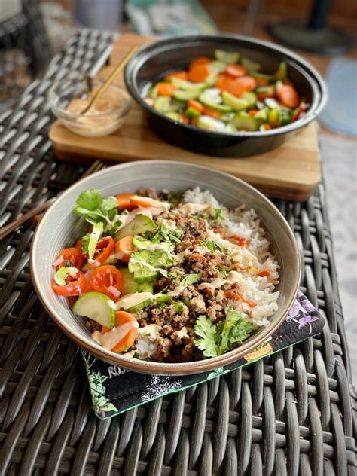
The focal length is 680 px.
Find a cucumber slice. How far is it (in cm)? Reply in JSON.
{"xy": [96, 308], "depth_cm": 48.7}
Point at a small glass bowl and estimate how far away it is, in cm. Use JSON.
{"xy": [80, 98], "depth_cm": 70.1}
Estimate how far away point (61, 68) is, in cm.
78.6
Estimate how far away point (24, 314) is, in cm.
52.0
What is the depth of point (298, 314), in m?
0.52
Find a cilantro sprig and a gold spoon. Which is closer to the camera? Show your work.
Cilantro sprig: at (221, 333), depth ~ 47.8 cm
Gold spoon: at (108, 81), depth ~ 68.0 cm
Compare the depths: 47.8 < 68.0
Closer: cilantro sprig
